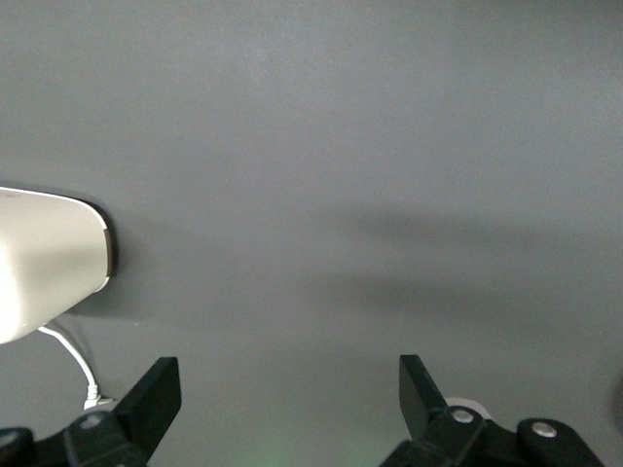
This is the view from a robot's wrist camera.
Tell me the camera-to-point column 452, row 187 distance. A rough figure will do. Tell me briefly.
456 mm.
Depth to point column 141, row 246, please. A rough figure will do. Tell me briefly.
516 mm from the camera.
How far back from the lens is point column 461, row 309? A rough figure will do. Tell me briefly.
That's 501 mm.
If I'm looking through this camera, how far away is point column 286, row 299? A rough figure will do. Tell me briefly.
Its depth is about 520 mm.
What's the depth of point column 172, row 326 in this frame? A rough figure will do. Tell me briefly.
Depth: 550 mm.
